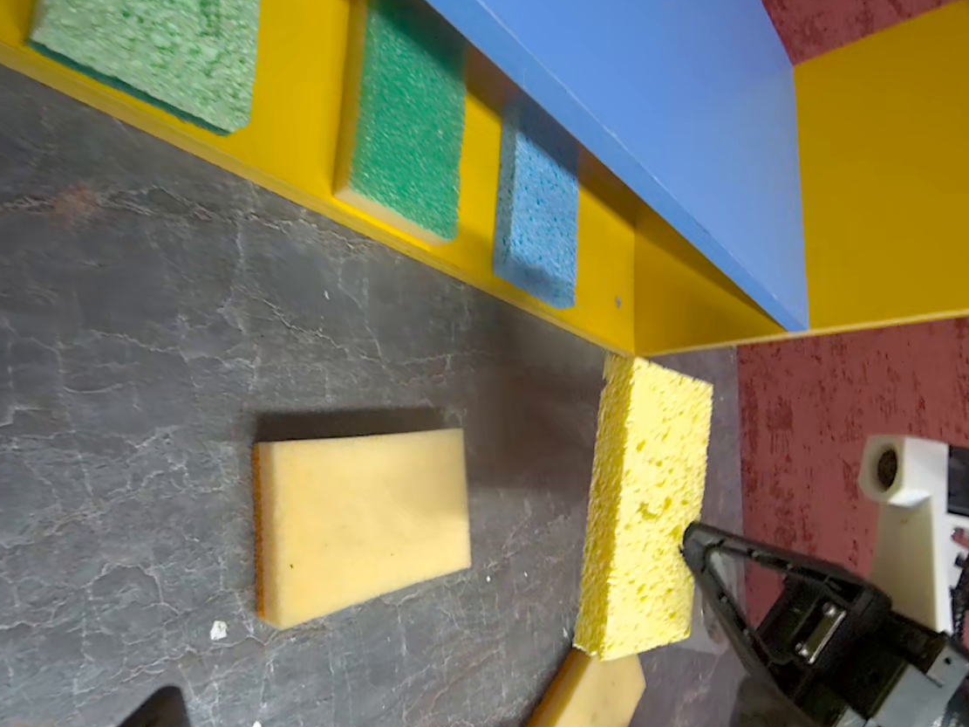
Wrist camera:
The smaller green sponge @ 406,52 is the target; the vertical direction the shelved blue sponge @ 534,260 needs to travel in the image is up.
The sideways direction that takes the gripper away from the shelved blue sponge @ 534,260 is left.
